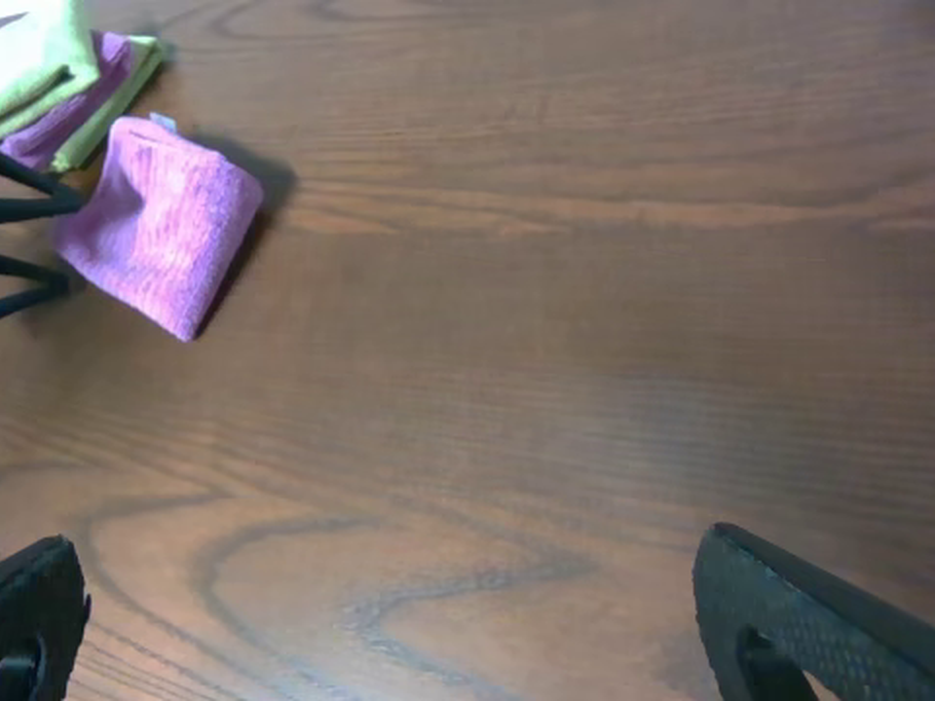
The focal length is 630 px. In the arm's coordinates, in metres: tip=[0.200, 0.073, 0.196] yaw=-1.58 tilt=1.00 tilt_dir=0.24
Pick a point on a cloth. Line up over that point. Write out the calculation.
Cloth: pixel (152, 236)
Where the gripper would land: (547, 667)
Offset right in the picture ≈ -0.221 m
Offset up in the picture ≈ 0.258 m
Picture right, in the arm's axes = (cos(yaw), sin(yaw)) = (cos(-1.58), sin(-1.58)) = (-0.009, -1.000)
Picture up, in the arm's axes = (-sin(yaw), cos(yaw)) = (1.000, -0.009)
Move = offset right × picture right + offset up × picture up = -0.221 × (-0.009, -1.000) + 0.258 × (1.000, -0.009) = (0.260, 0.219) m
Target = tip + move = (0.200, 0.073) + (0.260, 0.219) = (0.460, 0.292) m
Distance to move = √(0.260² + 0.219²) = 0.340 m
Lined up already (within 0.02 m)? 0.340 ≥ 0.02, so no
